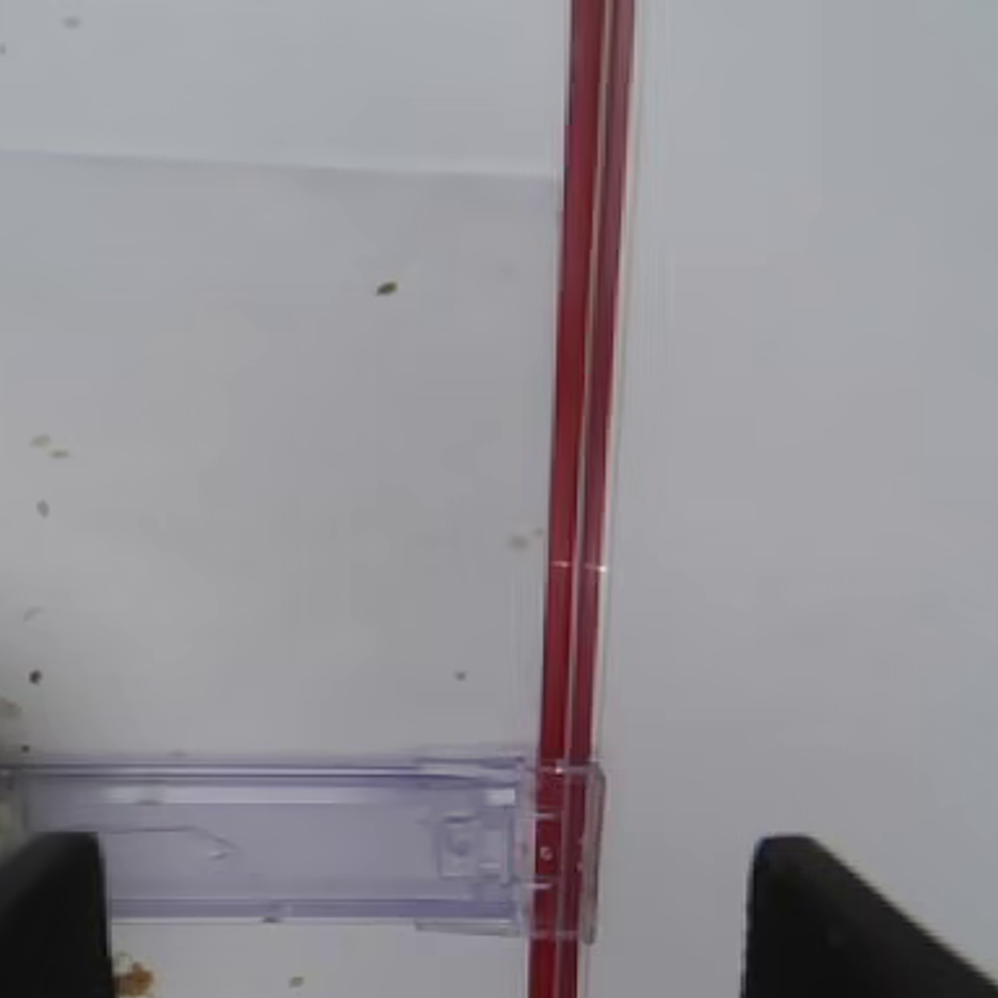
Is the separation between the red strip at (x=599, y=53) and the tool tip below 10 centimeters? Write 1 for yes and 0 for no.

0

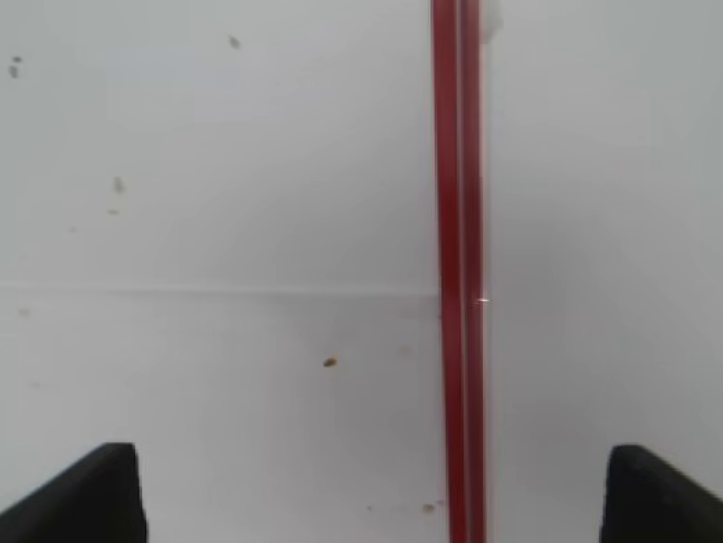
Is the separation between the red strip at (x=456, y=393) and the tool tip below 3 centimeters? Write 1 for yes and 0 for no.

0

